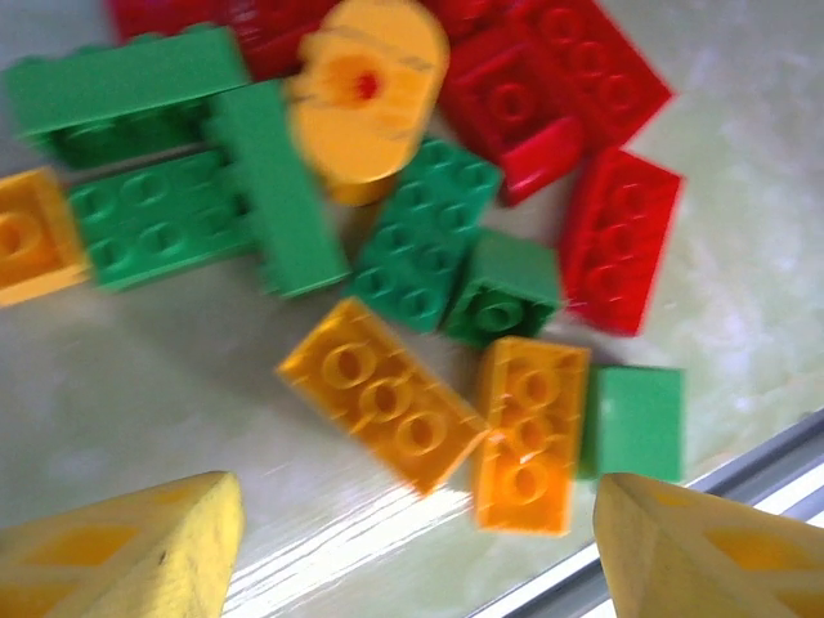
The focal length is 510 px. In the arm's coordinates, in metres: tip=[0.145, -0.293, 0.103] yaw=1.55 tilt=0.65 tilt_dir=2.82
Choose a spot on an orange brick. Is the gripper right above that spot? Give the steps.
Orange brick: at (380, 393)
Spot straight below the gripper: (372, 422)
Gap right in the image ≈ 0.003 m
Gap up in the image ≈ 0.009 m
Image right, in the arm's axes = (cos(yaw), sin(yaw)) = (cos(1.55), sin(1.55)) = (0.021, 1.000)
Image up, in the arm's axes = (-sin(yaw), cos(yaw)) = (-1.000, 0.021)
Move = gap right · image right + gap up · image up = 0.003 · (0.021, 1.000) + 0.009 · (-1.000, 0.021) = (-0.009, 0.003) m
New position = tip + move = (0.145, -0.293) + (-0.009, 0.003) = (0.136, -0.290) m
Distance to move = √((-0.009)² + 0.003²) = 0.009 m
Lined up (within 0.02 m)? 0.009 < 0.02, so yes
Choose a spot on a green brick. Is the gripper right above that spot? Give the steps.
Green brick: at (637, 422)
Spot straight below the gripper: (372, 422)
Gap right in the image ≈ 0.088 m
Gap up in the image ≈ 0.000 m
Image right, in the arm's axes = (cos(yaw), sin(yaw)) = (cos(1.55), sin(1.55)) = (0.021, 1.000)
Image up, in the arm's axes = (-sin(yaw), cos(yaw)) = (-1.000, 0.021)
Move = gap right · image right + gap up · image up = 0.088 · (0.021, 1.000) + 0.000 · (-1.000, 0.021) = (0.002, 0.088) m
New position = tip + move = (0.145, -0.293) + (0.002, 0.088) = (0.147, -0.205) m
Distance to move = √(0.002² + 0.088²) = 0.088 m
Lined up (within 0.02 m)? 0.088 ≥ 0.02, so no
